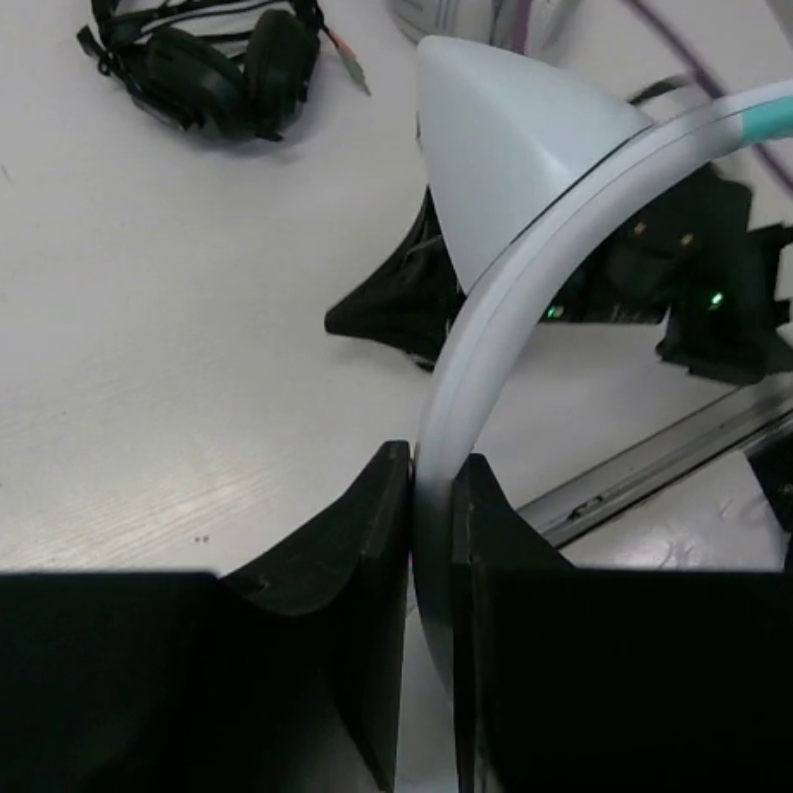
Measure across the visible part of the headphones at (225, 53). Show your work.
Actual span ≈ 16.4 cm
Opposite edges: (87, 53), (318, 53)
Span in pixels = 318 - 87 = 231 px
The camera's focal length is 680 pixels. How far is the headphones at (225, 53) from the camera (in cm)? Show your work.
Depth = focal length * actual span / span in pixels = 680 * 16.4 / 231 = 48.3 cm
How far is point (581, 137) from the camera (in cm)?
12.7
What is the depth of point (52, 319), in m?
0.47
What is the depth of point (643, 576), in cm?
3.5
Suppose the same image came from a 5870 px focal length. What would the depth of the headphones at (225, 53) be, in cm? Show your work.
Depth = focal length * actual span / span in pixels = 5870 * 16.4 / 231 = 416.7 cm
